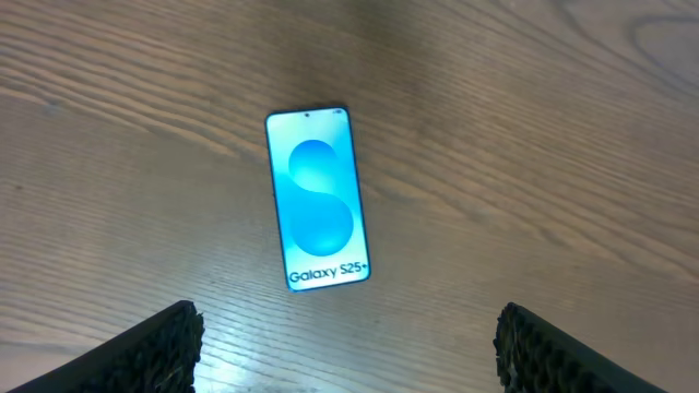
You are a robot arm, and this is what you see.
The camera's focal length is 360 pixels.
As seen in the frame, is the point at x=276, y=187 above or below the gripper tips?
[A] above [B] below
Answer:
A
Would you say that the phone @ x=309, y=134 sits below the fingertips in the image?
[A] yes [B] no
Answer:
B
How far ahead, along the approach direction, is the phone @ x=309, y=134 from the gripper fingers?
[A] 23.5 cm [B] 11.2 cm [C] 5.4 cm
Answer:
A
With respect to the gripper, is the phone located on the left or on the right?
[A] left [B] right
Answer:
A
